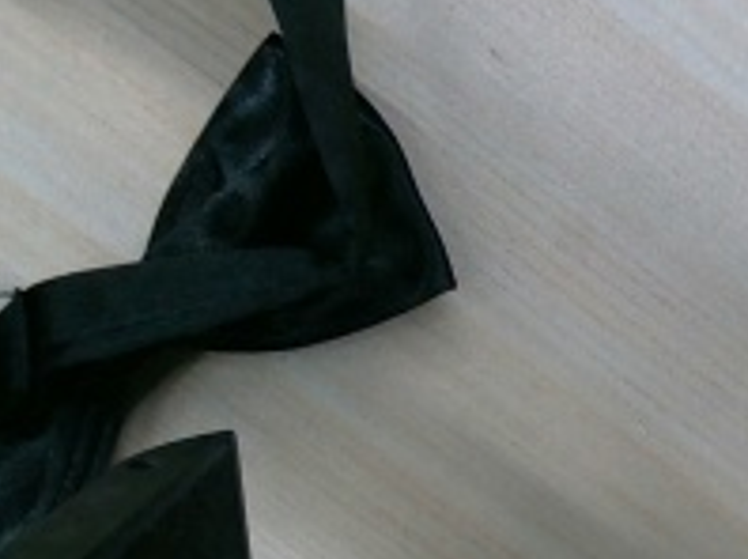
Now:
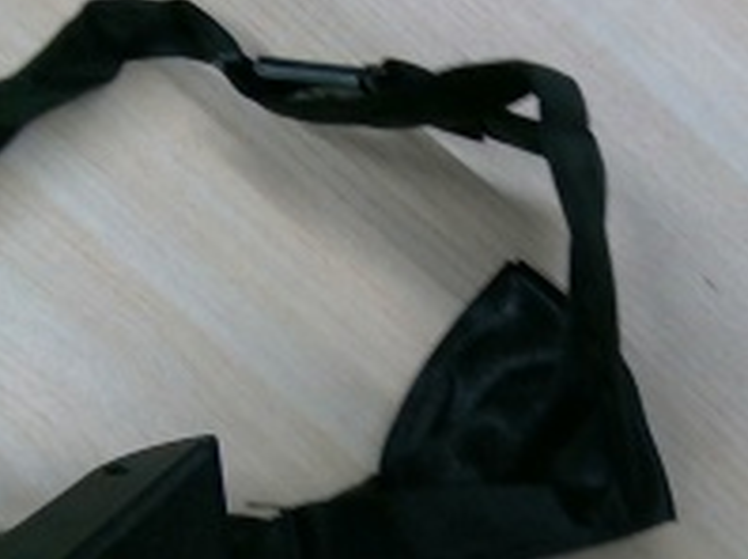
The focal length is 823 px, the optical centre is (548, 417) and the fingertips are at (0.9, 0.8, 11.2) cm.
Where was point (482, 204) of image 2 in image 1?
out of view
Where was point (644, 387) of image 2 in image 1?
[426, 166]
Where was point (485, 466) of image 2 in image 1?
[231, 234]
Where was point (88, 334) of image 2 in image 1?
out of view
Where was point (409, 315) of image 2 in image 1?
[172, 109]
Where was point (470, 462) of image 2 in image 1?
[217, 234]
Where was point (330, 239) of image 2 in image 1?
[78, 34]
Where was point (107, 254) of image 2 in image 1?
out of view
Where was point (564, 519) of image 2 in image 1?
[314, 273]
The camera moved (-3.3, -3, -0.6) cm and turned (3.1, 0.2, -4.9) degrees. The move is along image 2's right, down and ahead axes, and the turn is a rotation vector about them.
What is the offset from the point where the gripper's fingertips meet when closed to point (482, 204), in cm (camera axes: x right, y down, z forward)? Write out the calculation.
In image 1: out of view, so can't triangulate
Depth: about 14.0 cm
Right of the camera = (x - centre x) * depth / focal length = (482 - 548) * 14.0 / 823 = -1.1 cm
Down from the camera = (y - centre y) * depth / focal length = (204 - 417) * 14.0 / 823 = -3.6 cm
Offset = (right, down, depth) - fingertips = (-1.1, -3.6, 14.0) - (0.9, 0.8, 11.2) = (-2.0, -4.4, 2.8) cm
Would closing now pinch that exact spot? no
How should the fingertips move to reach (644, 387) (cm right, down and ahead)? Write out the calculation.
In image 1: (426, 166)
Lens distortion: small
With the camera's turn undone = (426, 166) rotated by (-3.1, -0.2, 4.9) degrees = (445, 204)
Shift in x = 445 - 644 = -199 px
Pixels from centre = 445 - 548 = -103 px
Depth = (focal length * move right - pixels from centre * move ahead) / shift = (823 * (-3.3) - (-103) * (-0.6)) / (-199) = (-2715.9 - 61.8) / (-199) = -2777.7 / (-199) = 14.0 cm
Right of the camera = (x - centre x) * depth / focal length = (644 - 548) * 14.0 / 823 = 1.6 cm
Down from the camera = (y - centre y) * depth / focal length = (387 - 417) * 14.0 / 823 = -0.5 cm
Offset = (right, down, depth) - fingertips = (1.6, -0.5, 14.0) - (0.9, 0.8, 11.2) = (0.7, -1.3, 2.8) cm
Would closing now pinch that exact spot? no
